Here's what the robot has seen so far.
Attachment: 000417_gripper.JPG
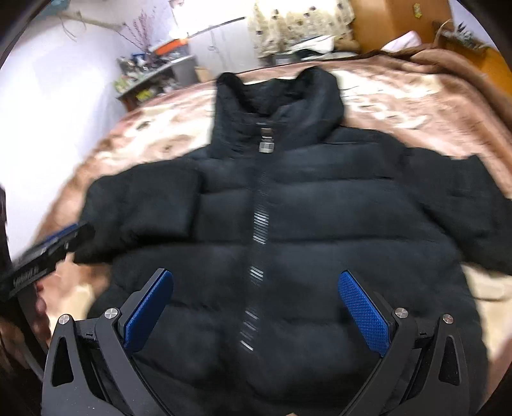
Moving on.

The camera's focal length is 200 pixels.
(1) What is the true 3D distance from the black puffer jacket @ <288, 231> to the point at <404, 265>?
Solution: around 0.128 meters
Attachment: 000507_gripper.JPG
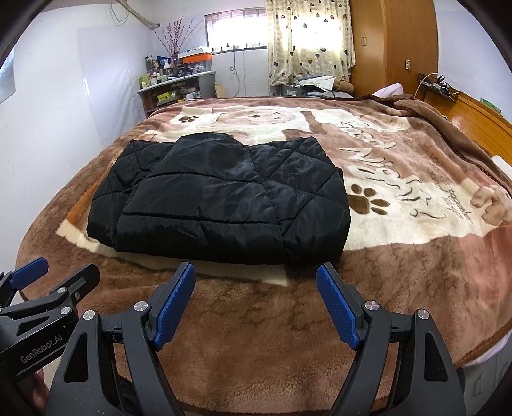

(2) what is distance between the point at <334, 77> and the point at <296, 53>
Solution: around 0.463 meters
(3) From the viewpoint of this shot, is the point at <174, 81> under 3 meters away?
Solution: yes
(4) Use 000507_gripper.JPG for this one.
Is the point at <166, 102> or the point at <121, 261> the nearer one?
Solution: the point at <121, 261>
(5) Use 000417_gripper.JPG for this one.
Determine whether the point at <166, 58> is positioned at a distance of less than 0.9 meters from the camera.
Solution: no
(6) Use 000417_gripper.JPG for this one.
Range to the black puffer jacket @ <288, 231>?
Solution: around 0.205 meters
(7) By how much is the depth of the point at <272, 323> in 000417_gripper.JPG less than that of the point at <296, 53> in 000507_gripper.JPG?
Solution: 1.300 meters
